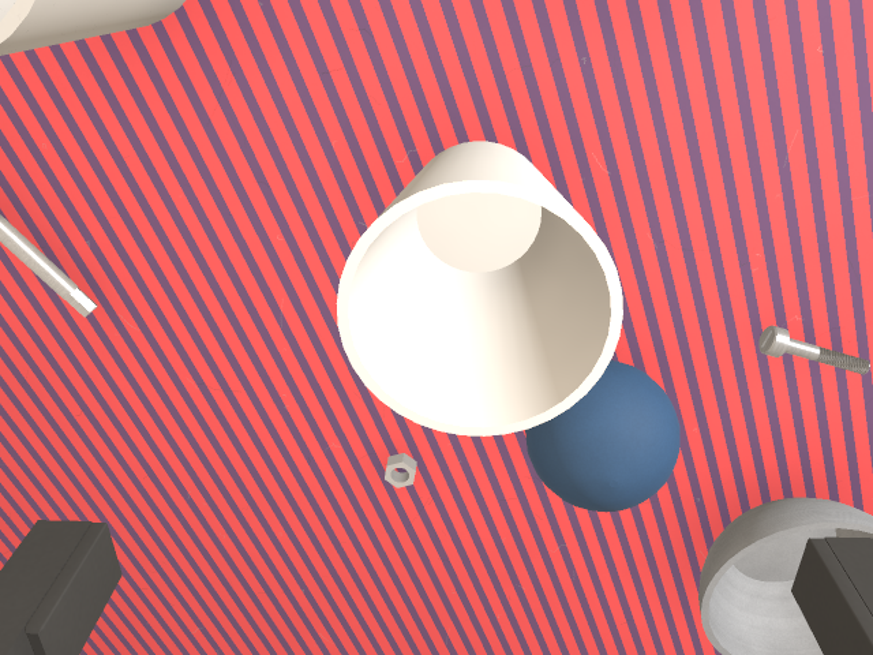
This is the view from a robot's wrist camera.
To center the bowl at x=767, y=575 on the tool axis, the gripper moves 5.7 inches to the right and 6.9 inches down.
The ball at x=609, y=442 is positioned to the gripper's right.
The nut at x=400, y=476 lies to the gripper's left.
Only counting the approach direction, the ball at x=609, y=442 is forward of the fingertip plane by 4.6 inches.
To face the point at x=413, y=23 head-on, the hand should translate 0.6 inches to the left and 2.3 inches up.
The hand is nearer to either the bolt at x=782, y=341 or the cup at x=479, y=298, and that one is the cup.
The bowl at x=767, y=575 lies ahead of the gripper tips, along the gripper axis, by 6.4 inches.
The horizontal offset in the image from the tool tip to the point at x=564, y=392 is 1.2 inches to the right.
